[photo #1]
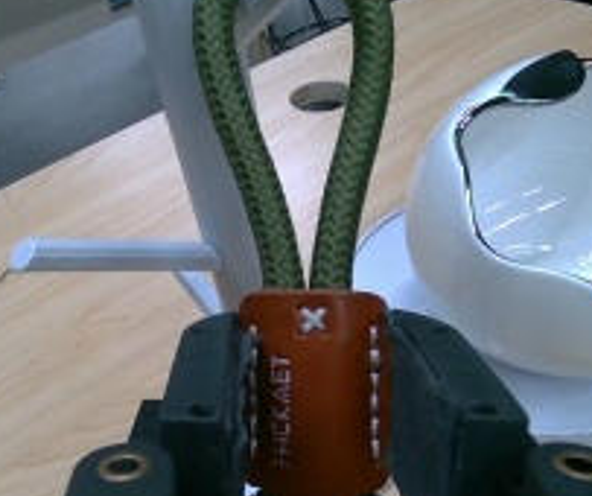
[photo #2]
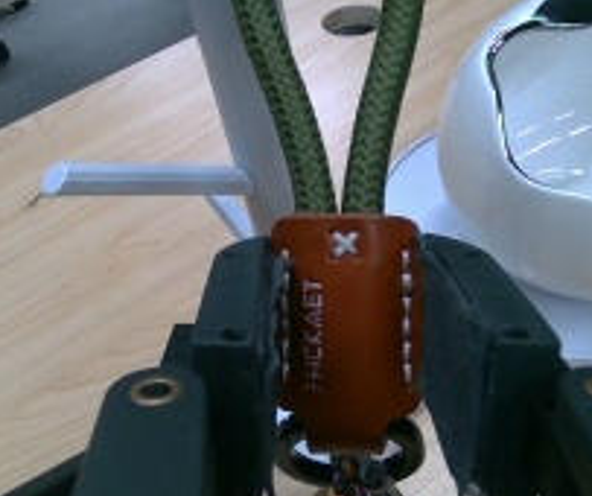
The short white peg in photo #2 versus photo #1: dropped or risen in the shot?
risen

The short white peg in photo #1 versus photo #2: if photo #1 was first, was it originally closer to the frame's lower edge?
yes

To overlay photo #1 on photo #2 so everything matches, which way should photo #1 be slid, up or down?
up

